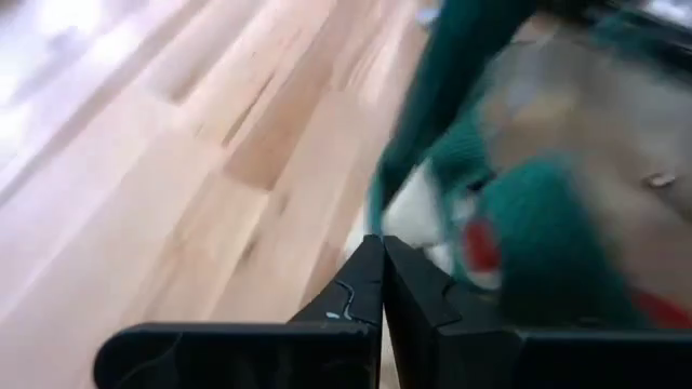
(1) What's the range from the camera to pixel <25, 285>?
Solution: approx. 7.1 in
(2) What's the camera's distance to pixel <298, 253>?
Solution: approx. 8.7 in
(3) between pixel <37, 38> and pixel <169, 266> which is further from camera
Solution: pixel <37, 38>
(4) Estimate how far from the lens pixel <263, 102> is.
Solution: approx. 10.9 in
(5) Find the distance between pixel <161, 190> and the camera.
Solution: approx. 8.8 in
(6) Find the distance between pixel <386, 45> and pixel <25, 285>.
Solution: approx. 12.9 in
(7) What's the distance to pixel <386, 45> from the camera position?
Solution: approx. 13.6 in
